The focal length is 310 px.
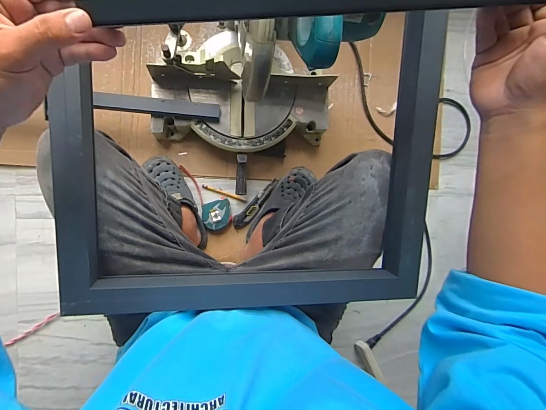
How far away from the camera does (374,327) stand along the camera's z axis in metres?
0.94

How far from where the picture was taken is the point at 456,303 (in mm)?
377

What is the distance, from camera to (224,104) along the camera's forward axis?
0.78 m

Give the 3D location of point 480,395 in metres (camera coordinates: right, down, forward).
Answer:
(0.180, 0.166, 0.279)

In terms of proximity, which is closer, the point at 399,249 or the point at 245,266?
the point at 399,249

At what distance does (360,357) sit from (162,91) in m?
0.92

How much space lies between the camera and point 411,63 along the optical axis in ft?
1.42

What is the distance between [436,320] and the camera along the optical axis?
15.00 inches

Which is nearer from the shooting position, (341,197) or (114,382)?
(114,382)

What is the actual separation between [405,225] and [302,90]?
0.51m

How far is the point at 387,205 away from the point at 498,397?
0.26 m

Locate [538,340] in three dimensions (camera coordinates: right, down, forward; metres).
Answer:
(0.252, 0.129, 0.309)

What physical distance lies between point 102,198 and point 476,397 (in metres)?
0.46

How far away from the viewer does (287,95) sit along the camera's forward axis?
802 millimetres

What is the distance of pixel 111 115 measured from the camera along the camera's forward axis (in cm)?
79.7

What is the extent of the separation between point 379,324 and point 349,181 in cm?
62.8

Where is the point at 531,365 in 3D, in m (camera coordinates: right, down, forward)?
(0.231, 0.144, 0.290)

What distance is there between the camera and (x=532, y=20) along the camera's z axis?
0.33 m

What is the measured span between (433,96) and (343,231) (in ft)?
0.74

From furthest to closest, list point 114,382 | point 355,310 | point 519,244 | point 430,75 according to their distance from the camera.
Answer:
point 355,310
point 430,75
point 519,244
point 114,382

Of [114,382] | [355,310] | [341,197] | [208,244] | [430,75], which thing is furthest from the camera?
[355,310]

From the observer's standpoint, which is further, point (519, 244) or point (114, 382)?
point (519, 244)

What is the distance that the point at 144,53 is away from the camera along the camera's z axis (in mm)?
812
